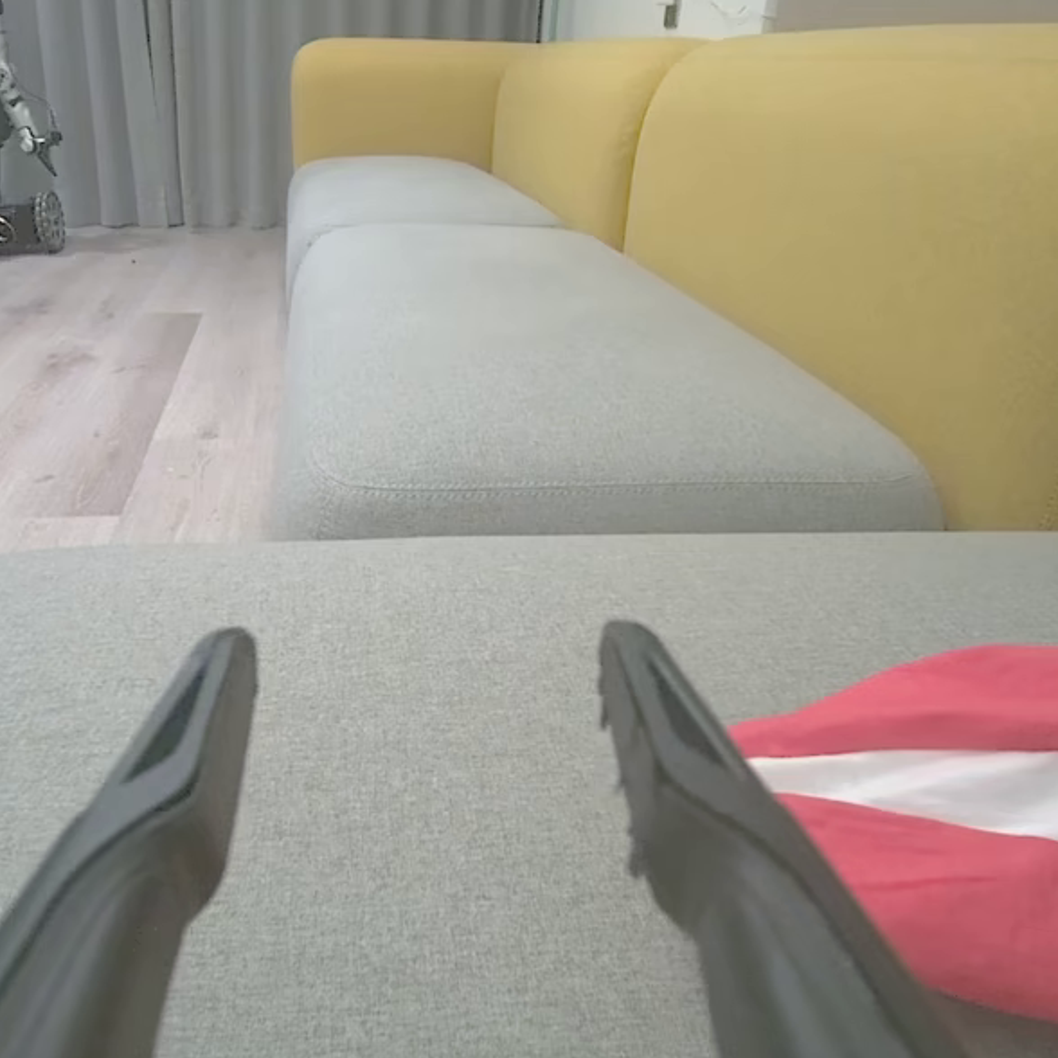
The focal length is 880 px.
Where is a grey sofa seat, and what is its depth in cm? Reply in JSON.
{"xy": [529, 396], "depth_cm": 76.5}
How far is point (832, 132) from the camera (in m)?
0.960
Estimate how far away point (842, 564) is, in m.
0.497
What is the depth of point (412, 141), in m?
2.710
